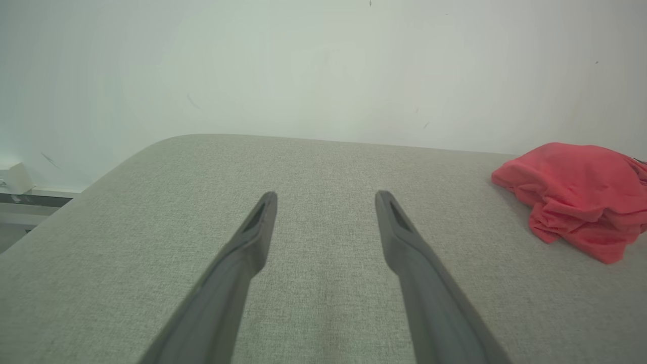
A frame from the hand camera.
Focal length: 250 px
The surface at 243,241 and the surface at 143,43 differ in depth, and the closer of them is the surface at 243,241.
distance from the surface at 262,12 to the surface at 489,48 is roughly 19.7 inches
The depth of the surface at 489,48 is 20.5 inches.
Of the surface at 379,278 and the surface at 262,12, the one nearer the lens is the surface at 379,278.
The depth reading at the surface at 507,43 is 20.3 inches.
